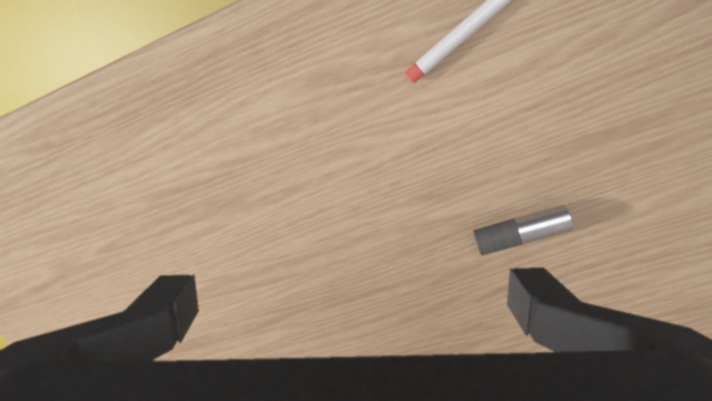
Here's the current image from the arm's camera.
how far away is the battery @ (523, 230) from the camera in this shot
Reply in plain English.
The range from the camera to the battery @ (523, 230) is 37.7 centimetres.

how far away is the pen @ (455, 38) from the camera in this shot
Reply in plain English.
The range from the camera to the pen @ (455, 38) is 34.1 centimetres.

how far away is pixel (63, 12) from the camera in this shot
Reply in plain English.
The range from the camera to pixel (63, 12) is 123.0 centimetres.

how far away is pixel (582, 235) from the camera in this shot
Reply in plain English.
The range from the camera to pixel (582, 235) is 39.5 centimetres.

